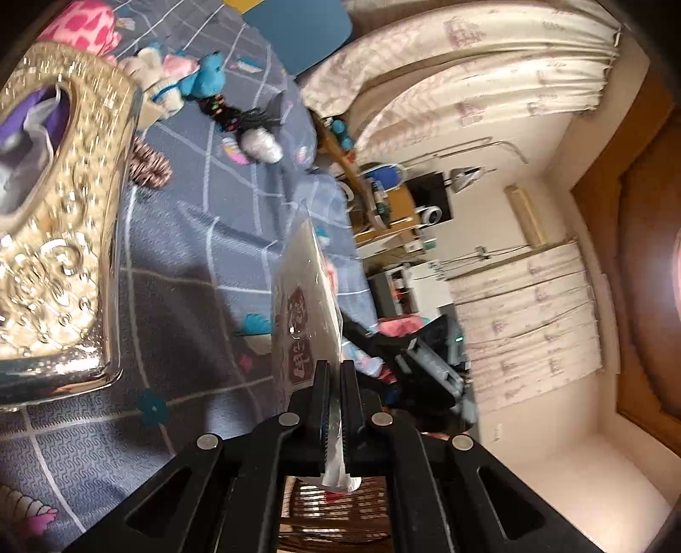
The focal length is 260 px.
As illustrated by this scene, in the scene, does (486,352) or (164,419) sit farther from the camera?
(486,352)

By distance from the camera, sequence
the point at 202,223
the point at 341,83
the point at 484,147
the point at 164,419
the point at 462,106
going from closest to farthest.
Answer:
1. the point at 164,419
2. the point at 202,223
3. the point at 341,83
4. the point at 462,106
5. the point at 484,147

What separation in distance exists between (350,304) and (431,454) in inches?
22.51

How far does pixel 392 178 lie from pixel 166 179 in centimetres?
207.4

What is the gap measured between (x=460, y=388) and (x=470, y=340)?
2.921 m

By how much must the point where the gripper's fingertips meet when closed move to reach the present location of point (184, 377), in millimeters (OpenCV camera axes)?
(-122, 30, 50)

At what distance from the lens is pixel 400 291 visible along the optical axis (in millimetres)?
2808

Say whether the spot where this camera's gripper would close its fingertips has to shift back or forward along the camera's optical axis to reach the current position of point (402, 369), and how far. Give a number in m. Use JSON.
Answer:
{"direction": "forward", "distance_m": 0.092}

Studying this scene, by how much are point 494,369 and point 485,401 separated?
1.325ft

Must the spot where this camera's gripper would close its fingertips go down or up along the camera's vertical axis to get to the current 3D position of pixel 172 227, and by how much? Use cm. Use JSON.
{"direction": "up", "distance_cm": 10.1}

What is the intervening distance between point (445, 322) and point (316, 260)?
191 millimetres

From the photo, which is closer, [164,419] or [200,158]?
[164,419]

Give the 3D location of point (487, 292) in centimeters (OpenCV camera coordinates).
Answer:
(176.4, -4.9, 266.5)

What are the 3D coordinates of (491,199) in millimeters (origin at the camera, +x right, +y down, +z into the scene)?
(1931, -1205, 2645)

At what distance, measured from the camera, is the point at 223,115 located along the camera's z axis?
0.302 meters

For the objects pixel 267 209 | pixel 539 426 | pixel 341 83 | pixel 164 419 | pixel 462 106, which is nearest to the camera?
pixel 164 419

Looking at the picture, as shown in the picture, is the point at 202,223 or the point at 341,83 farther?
the point at 341,83

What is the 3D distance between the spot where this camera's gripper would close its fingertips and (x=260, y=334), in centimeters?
18.4

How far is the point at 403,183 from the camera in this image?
2.178 m

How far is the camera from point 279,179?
17.39 inches

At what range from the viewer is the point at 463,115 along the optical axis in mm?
1156

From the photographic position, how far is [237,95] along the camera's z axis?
0.387m

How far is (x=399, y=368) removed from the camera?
224 mm

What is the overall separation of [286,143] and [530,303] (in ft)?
10.154

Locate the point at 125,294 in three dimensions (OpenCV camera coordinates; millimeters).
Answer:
(-156, -2, 151)

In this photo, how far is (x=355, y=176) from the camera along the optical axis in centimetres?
117.2

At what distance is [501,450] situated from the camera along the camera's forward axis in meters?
2.350
